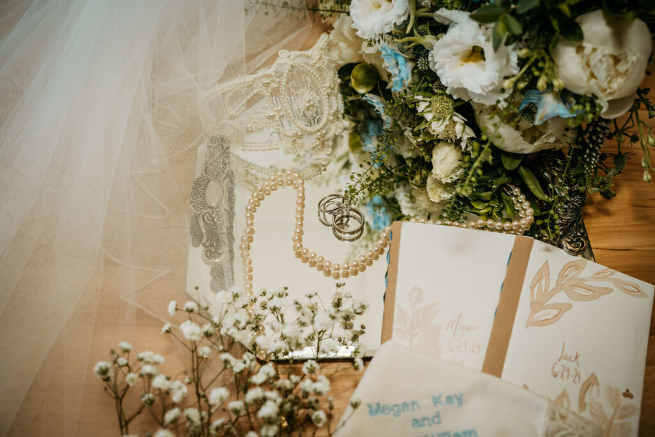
camera to the pearl necklace distance pls
In inches, please. Round it. Just the number. Answer: 12
I'd like the distance from the camera to the surface at column 198, row 20. In inches, please. Round it. Just the number. Answer: 11
From the camera's point of view, is the surface at column 546, row 11 or the surface at column 71, row 16 farther away? Answer: surface at column 71, row 16
Between the pearl necklace at column 375, row 249 and the surface at column 546, row 11, how far is it? In inches, please. Round it. Just the number. Answer: 6
what is distance between the surface at column 198, row 20 and the surface at column 71, row 16
In inches, please. Round it. Just the number. Answer: 3
Along the viewing direction, how far away is the surface at column 92, row 47? In inches, please. Round it. Just the number. Answer: 11
